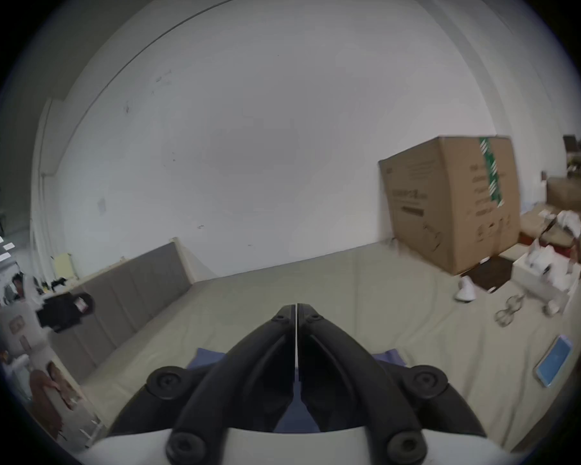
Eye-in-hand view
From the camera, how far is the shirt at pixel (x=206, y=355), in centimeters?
46.3 cm.

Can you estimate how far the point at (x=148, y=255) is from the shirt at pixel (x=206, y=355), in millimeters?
810 mm.

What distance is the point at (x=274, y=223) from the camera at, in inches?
44.8 in.

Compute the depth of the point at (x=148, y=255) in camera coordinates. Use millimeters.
921 mm.

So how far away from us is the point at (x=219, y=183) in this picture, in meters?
1.119 m.

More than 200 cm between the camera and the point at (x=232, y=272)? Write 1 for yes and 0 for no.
0

